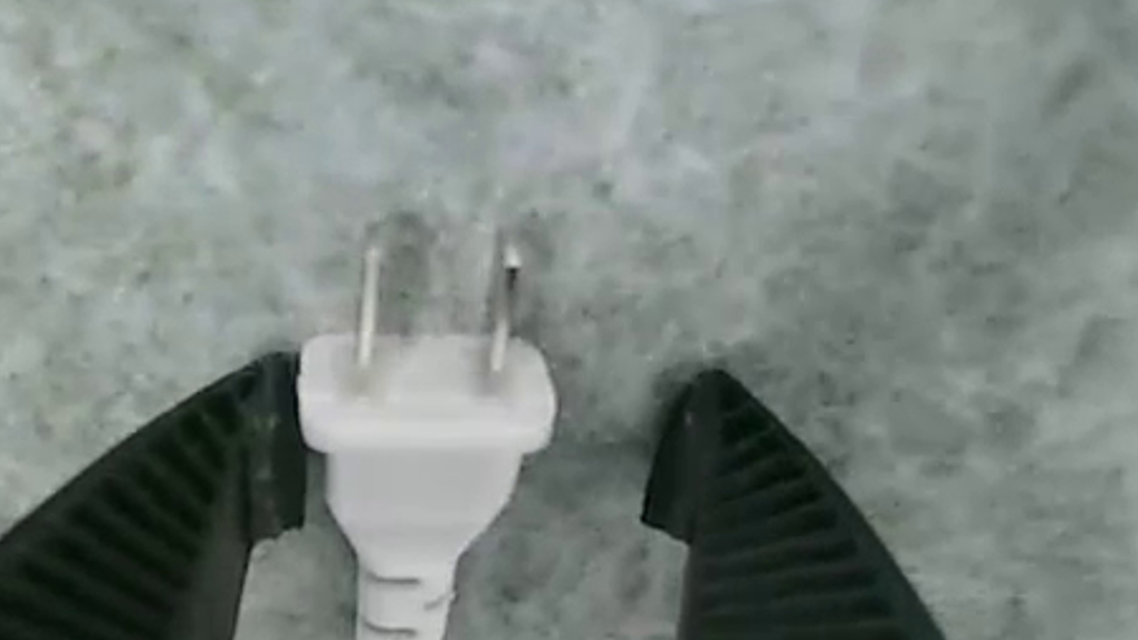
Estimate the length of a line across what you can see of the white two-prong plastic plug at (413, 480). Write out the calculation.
Physical span ~ 2.1 cm
Edges: (303, 425), (493, 520)
Span in pixels = sqrt((493 - 303)**2 + (520 - 425)**2) = 212 px
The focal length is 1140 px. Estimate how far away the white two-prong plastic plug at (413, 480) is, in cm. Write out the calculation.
Depth = focal length * physical span / span in pixels = 1140 * 2.1 / 212 = 11.3 cm
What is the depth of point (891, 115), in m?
0.108
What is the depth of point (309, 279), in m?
0.112
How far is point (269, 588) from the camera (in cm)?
12.9
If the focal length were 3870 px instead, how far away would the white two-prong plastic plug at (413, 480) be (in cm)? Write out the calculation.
Depth = focal length * physical span / span in pixels = 3870 * 2.1 / 212 = 38.3 cm
